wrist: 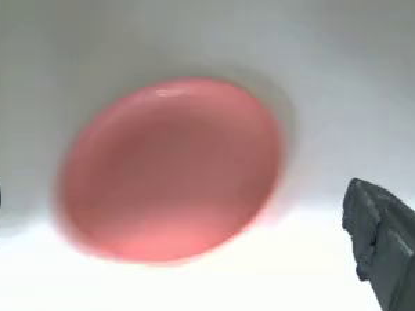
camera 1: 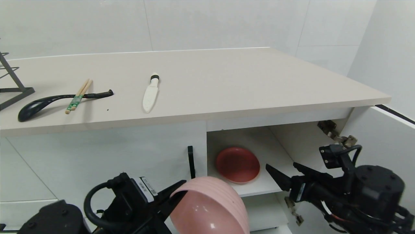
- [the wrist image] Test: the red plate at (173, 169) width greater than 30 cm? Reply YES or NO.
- NO
